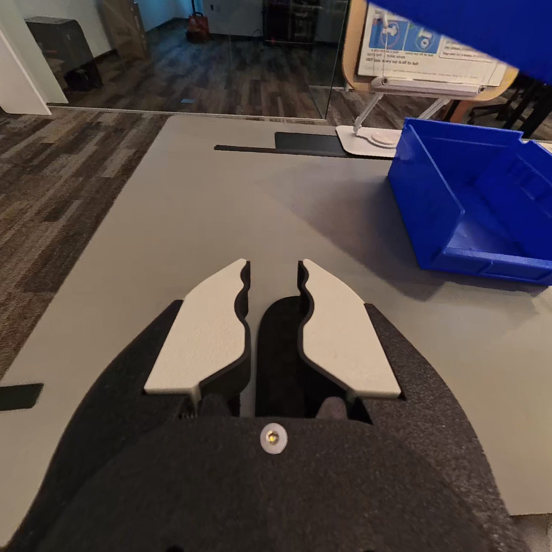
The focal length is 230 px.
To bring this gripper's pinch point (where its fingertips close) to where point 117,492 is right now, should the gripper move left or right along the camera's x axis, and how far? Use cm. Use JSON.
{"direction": "left", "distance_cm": 2.7}

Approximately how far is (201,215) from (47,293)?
3.876 feet

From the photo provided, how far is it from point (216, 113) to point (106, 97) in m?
1.310

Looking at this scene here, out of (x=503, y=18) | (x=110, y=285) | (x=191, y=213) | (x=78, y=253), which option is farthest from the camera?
(x=78, y=253)

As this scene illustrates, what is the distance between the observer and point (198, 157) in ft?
1.581

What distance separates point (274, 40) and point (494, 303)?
6.612 meters

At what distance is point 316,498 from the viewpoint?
41 mm

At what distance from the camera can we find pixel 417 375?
67mm

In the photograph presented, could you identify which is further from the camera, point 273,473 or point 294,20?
point 294,20

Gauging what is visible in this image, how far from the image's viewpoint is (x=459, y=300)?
1.003 feet

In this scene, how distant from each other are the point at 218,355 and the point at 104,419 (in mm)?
30

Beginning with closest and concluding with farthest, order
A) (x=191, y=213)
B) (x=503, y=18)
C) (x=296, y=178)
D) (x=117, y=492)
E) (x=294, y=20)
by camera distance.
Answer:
(x=117, y=492) → (x=503, y=18) → (x=191, y=213) → (x=296, y=178) → (x=294, y=20)

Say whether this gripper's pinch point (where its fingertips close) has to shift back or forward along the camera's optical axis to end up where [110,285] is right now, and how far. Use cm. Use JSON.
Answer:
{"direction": "forward", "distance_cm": 13.6}

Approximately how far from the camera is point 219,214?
375 mm

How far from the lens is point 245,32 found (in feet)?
15.826

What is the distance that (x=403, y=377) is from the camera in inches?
2.62

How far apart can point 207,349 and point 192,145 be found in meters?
0.558

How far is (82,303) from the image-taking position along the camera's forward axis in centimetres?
26.4

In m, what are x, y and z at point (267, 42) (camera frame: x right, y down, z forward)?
(-0.175, -4.981, 4.938)

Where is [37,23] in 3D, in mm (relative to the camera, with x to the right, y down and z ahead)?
(-2354, -2494, 2289)

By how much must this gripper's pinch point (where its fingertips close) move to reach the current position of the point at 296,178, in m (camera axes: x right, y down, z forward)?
(0.041, -0.185, 0.315)

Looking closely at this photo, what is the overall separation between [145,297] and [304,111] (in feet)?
10.513

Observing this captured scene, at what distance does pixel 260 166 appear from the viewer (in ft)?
1.572

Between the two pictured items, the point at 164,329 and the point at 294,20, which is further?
the point at 294,20

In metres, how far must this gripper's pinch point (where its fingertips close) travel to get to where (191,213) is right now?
0.280

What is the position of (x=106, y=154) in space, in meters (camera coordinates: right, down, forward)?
(-1.364, -0.977, 1.867)

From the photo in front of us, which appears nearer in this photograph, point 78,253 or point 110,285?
point 110,285
